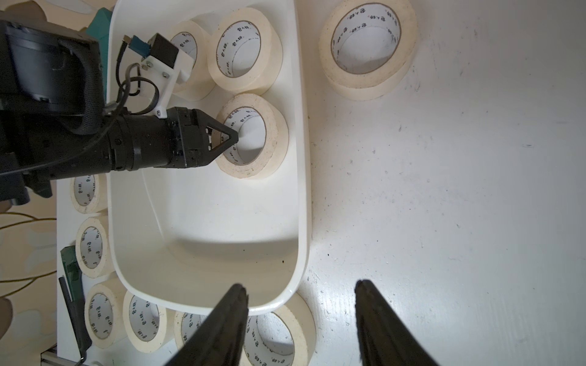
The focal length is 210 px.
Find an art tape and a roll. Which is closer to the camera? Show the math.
Art tape: at (104, 323), depth ≈ 41.8 cm
Roll: at (369, 32), depth ≈ 28.2 cm
Compare the depths: 28.2 < 41.8
Closer: roll
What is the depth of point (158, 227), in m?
0.388
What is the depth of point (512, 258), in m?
0.219
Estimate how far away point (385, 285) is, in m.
0.259
